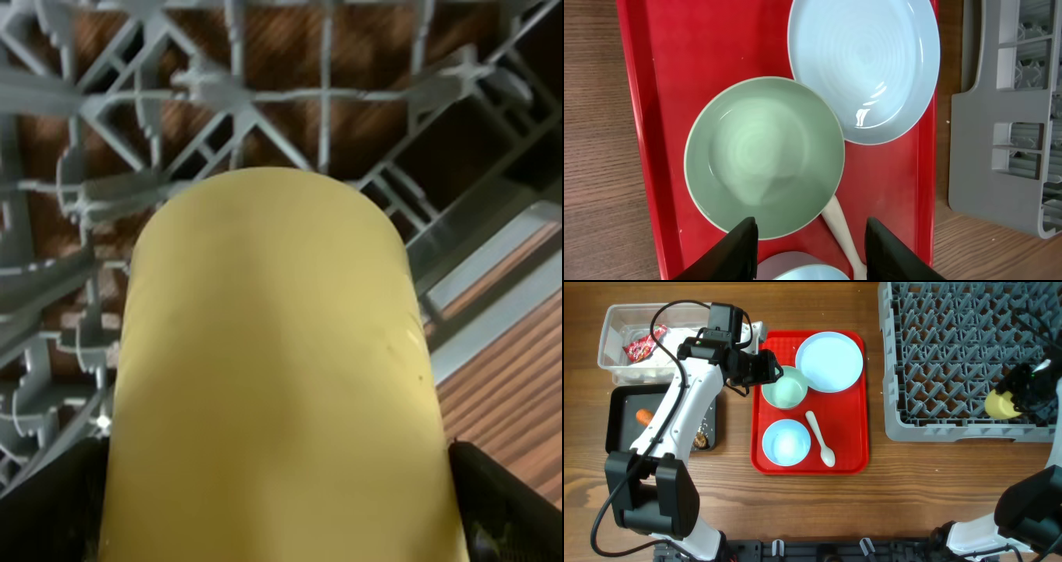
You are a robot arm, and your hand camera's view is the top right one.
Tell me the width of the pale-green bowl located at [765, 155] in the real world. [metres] 0.118 m
